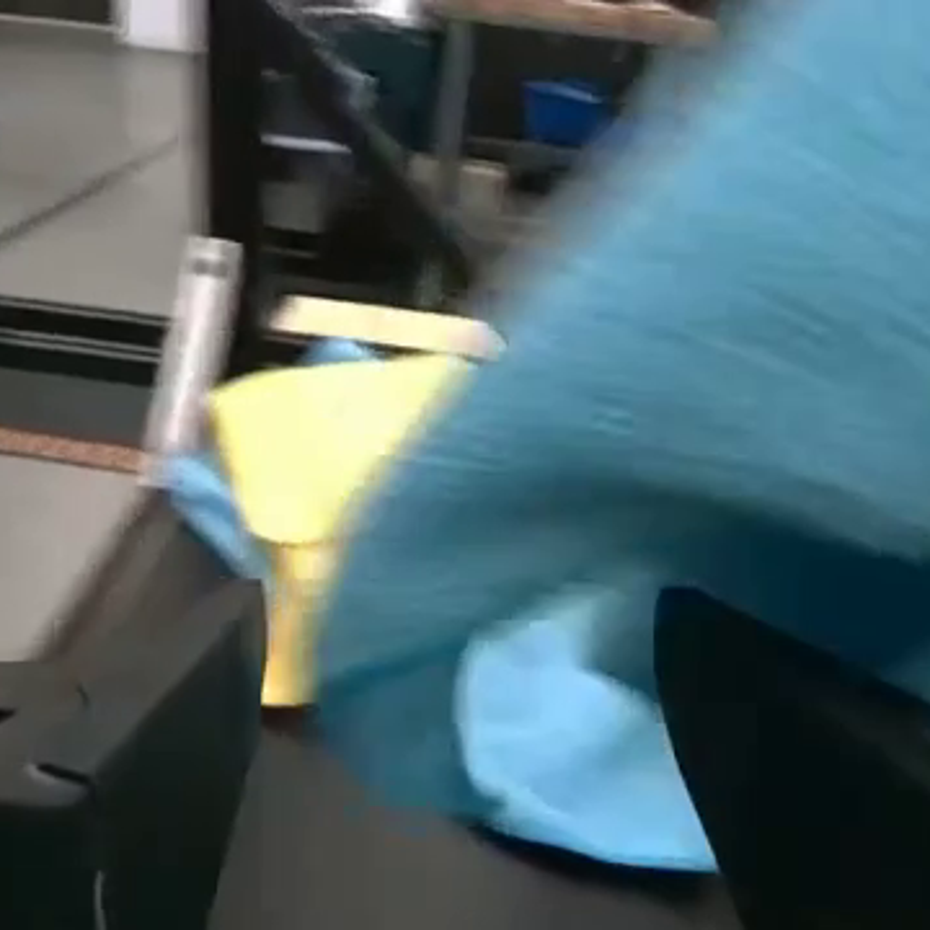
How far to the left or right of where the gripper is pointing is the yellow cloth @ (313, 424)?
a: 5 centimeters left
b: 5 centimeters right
a
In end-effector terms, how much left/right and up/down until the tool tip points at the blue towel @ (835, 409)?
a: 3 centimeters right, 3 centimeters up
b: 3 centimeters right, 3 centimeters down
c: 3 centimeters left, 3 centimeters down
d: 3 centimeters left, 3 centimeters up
a
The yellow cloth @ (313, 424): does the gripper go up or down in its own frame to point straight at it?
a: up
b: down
b
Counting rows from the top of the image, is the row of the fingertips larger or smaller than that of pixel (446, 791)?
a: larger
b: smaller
b
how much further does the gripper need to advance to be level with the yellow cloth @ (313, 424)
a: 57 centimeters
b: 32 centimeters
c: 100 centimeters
b
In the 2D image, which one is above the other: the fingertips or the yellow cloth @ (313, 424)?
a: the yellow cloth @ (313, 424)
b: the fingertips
a
